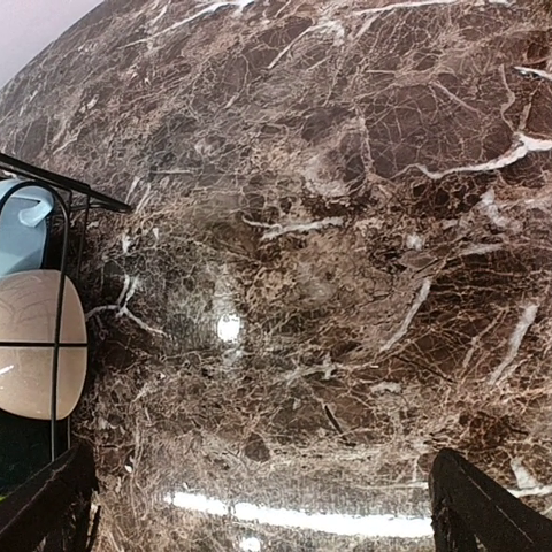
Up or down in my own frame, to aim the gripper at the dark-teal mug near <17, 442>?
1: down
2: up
1
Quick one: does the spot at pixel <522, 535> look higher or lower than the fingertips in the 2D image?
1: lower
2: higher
1
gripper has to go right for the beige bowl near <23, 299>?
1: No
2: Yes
1
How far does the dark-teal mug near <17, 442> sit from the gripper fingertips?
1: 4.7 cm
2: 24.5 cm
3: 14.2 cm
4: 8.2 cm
2
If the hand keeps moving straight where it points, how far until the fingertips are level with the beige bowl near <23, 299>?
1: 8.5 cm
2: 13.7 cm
2
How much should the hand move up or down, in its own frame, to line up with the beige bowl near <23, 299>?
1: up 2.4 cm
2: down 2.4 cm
2
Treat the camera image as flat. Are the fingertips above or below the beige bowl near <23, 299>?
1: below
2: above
1
